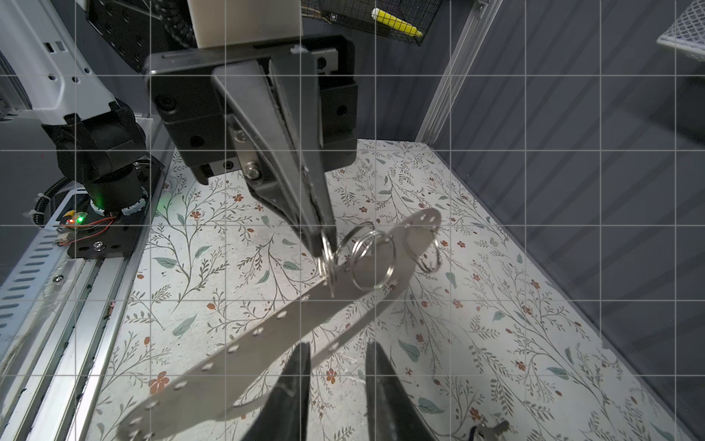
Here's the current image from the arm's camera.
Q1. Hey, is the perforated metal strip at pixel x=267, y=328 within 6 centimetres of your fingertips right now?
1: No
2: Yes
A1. 2

